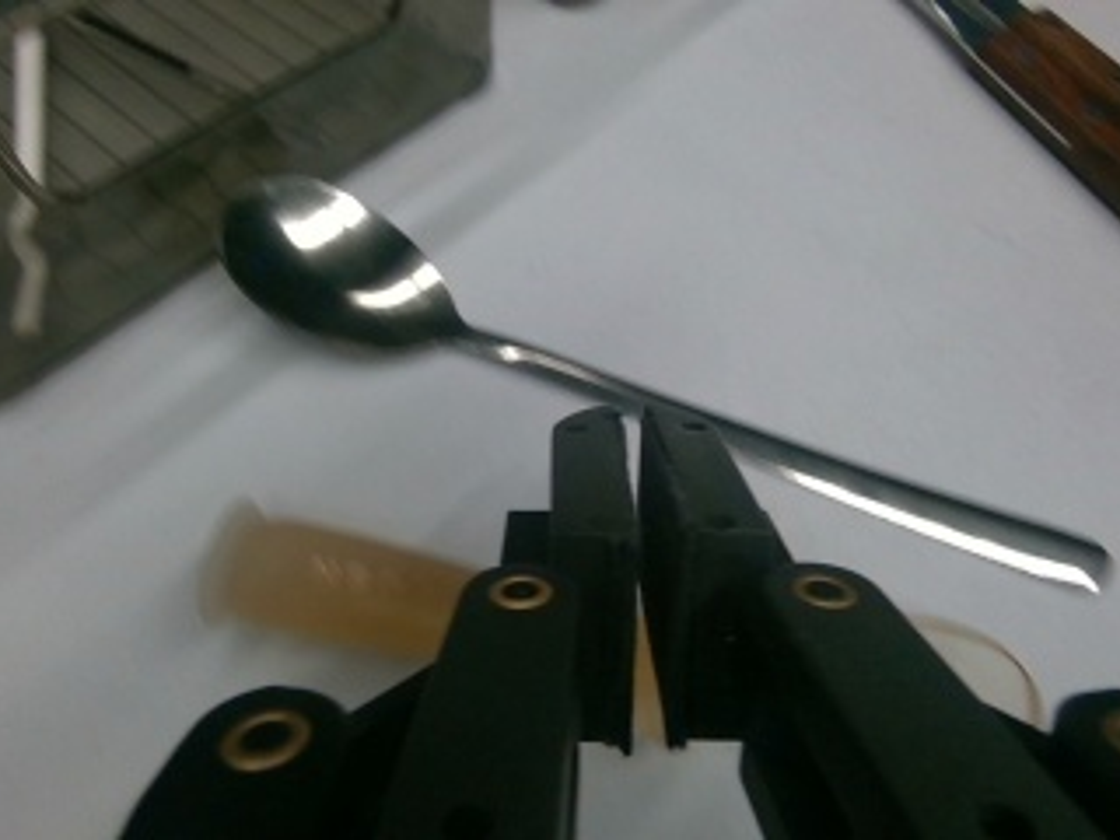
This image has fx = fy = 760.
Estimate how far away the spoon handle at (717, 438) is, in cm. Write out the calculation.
True size ≈ 13.6 cm
Opposite edges: (451, 345), (1105, 574)
Size in pixels = sqrt((1105 - 451)^2 + (574 - 345)^2) = 693 px
Depth = focal length * true size / size in pixels = 760 * 13.6 / 693 = 14.9 cm
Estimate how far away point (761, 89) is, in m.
0.21
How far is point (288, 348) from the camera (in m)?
0.16
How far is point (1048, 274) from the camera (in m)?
0.18
